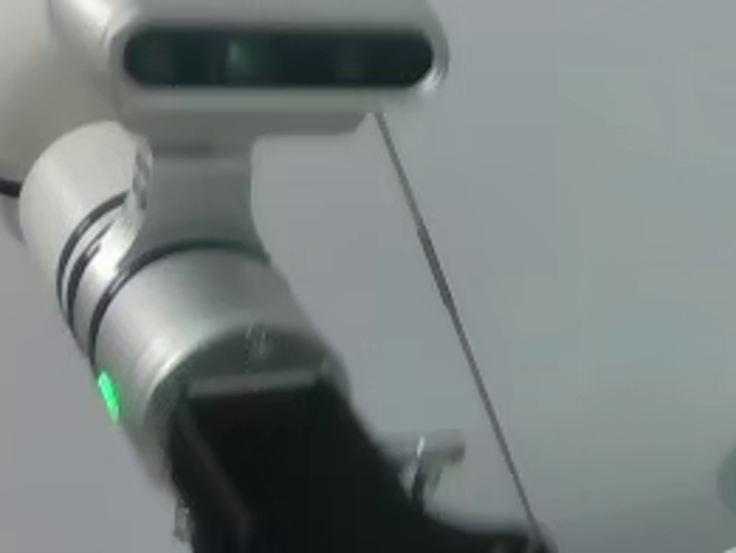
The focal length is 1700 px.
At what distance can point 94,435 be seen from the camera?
0.89 metres

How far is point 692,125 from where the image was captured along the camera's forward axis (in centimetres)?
87.6

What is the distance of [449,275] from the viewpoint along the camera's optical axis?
884 millimetres

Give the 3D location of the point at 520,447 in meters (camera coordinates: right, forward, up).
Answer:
(0.081, 0.907, -0.091)

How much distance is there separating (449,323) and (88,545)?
21.9 cm

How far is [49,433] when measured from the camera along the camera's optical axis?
2.907 ft

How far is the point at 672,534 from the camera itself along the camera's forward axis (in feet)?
3.04

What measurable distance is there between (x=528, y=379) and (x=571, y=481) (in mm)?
63

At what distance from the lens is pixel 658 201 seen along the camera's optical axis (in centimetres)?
88.4

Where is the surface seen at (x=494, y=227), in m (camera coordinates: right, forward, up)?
(0.065, 0.880, 0.026)

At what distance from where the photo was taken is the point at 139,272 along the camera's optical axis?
0.51m

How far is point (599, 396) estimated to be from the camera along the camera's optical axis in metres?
0.90

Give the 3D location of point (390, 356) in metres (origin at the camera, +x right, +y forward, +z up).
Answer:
(0.011, 0.890, -0.042)

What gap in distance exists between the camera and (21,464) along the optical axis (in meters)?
0.89

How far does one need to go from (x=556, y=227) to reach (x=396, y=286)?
8.9 centimetres

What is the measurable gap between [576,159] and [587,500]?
0.19 metres
